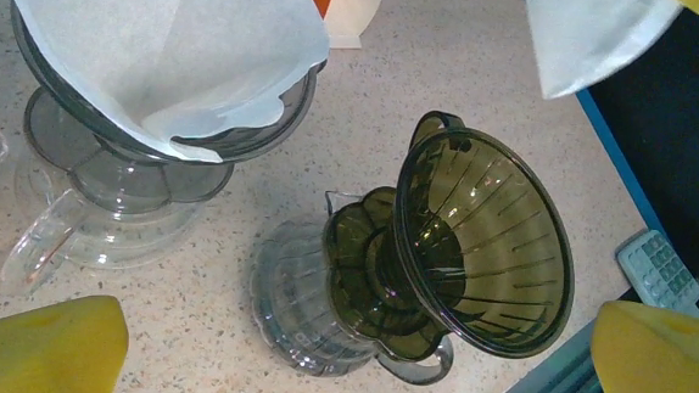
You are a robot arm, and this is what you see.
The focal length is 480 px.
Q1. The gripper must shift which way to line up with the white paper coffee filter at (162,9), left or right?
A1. left

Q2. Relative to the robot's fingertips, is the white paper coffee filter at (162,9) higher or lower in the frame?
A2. higher

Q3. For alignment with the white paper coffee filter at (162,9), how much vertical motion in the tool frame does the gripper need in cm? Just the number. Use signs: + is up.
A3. +3.6

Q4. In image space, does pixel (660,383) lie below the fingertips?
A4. yes

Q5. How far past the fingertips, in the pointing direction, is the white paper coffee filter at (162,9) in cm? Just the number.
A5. 13.3

